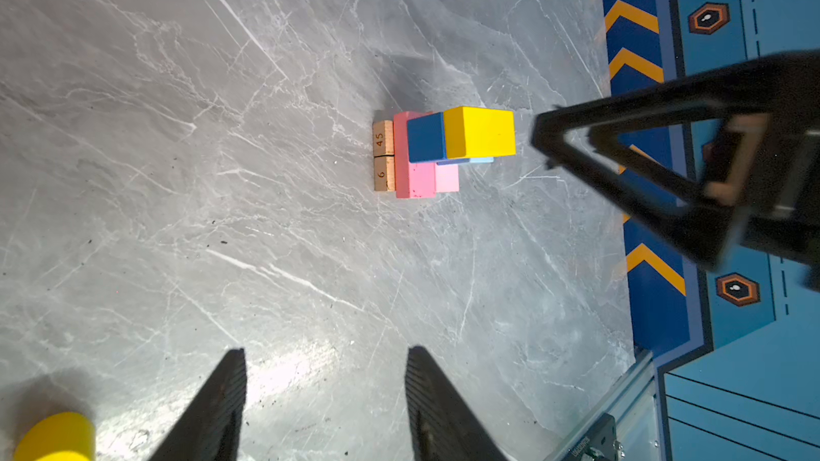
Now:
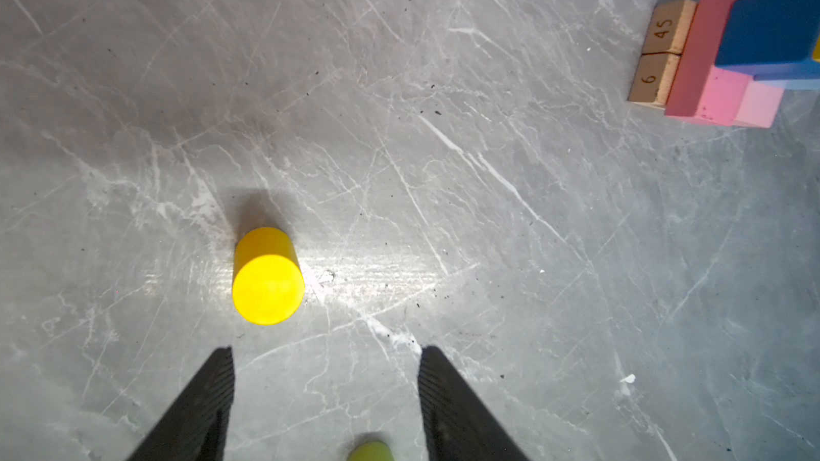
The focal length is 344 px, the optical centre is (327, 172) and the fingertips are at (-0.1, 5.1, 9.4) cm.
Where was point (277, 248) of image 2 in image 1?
[64, 438]
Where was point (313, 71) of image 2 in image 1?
[85, 241]
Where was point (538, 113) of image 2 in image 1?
[311, 218]
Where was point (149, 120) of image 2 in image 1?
out of view
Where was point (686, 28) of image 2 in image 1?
[390, 138]
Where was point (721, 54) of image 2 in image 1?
[410, 156]
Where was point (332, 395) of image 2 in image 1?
out of view
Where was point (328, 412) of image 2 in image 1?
out of view
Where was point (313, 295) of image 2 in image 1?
out of view
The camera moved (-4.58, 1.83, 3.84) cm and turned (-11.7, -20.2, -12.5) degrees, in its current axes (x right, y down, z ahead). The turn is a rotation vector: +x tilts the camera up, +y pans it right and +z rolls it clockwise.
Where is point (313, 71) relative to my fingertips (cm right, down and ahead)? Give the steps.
In image 1: (85, 241)
Lens distortion: small
Corrected for the turn = (85, 241) rotated by (11.7, 20.2, 12.5) degrees = (235, 131)
Parallax in x = 235 − 313 = -78 px
Pixels from centre = 235 − 327 = -92 px
Depth = (focal length × move right − pixels from centre × move ahead) / parallax = (344 × (-4.58) − (-92) × 3.84) / (-78) = (-1575.52 − (-353.28)) / (-78) = -1222.24 / (-78) = 15.7 cm
Right of the camera ≈ -0.7 cm
Down from the camera ≈ -4.4 cm
From the fingertips = (right, down, depth) − fingertips = (-0.7, -4.4, 15.7) − (-0.1, 5.1, 9.4) = (-0.6, -9.5, 6.3) cm
Would closing now pinch that exact spot? no
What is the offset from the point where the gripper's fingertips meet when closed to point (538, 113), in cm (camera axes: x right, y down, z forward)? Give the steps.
In image 1: (311, 218)
Lens distortion: small
Corrected for the turn = (311, 218) rotated by (11.7, 20.2, 12.5) degrees = (433, 157)
Parallax in x = 433 − 538 = -105 px
Pixels from centre = 433 − 327 = 106 px
Depth = (focal length × move right − pixels from centre × move ahead) / parallax = (344 × (-4.58) − 106 × 3.84) / (-105) = (-1575.52 − 407.04) / (-105) = -1982.56 / (-105) = 18.9 cm
Right of the camera ≈ 11.6 cm
Down from the camera ≈ -3.1 cm
From the fingertips = (right, down, depth) − fingertips = (11.6, -3.1, 18.9) − (-0.1, 5.1, 9.4) = (11.7, -8.2, 9.5) cm
Would closing now pinch that exact spot? no
